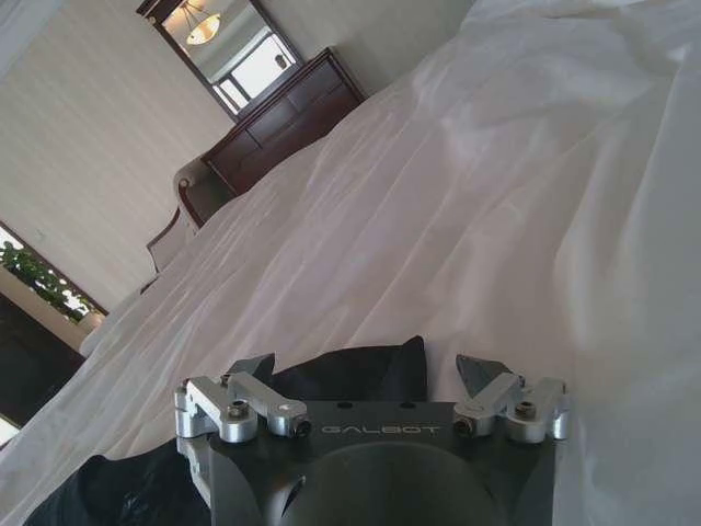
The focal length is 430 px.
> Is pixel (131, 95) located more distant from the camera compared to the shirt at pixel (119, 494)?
Yes.
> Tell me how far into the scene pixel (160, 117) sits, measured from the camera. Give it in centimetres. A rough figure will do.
~334 centimetres.
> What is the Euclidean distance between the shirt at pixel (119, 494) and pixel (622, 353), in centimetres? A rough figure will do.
~37 centimetres.
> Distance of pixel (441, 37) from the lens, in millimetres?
~2979 millimetres.
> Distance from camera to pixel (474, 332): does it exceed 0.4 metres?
No.
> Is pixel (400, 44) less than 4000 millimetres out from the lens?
Yes.
